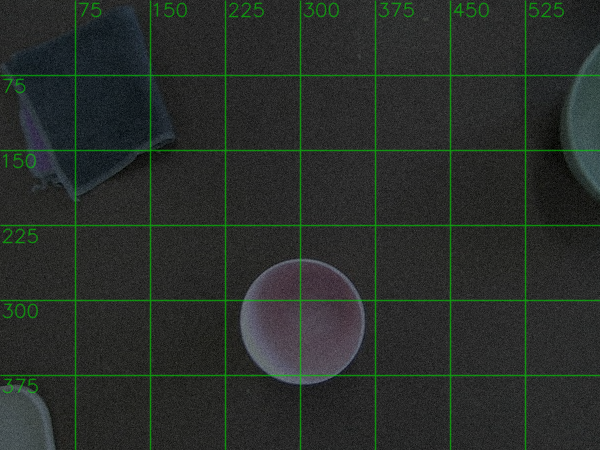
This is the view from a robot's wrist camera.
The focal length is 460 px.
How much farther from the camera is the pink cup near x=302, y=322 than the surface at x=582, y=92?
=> about 6.3 centimeters
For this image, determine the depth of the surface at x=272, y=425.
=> about 37.0 centimeters
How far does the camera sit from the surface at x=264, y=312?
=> about 32.3 centimeters
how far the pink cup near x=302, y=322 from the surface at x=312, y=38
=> about 22.6 centimeters
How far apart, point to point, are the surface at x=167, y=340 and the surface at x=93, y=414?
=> about 9.4 centimeters
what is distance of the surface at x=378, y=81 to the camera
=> about 35.9 centimeters
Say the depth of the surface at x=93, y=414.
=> about 39.2 centimeters
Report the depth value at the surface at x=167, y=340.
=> about 38.3 centimeters
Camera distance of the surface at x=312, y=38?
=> about 36.7 centimeters
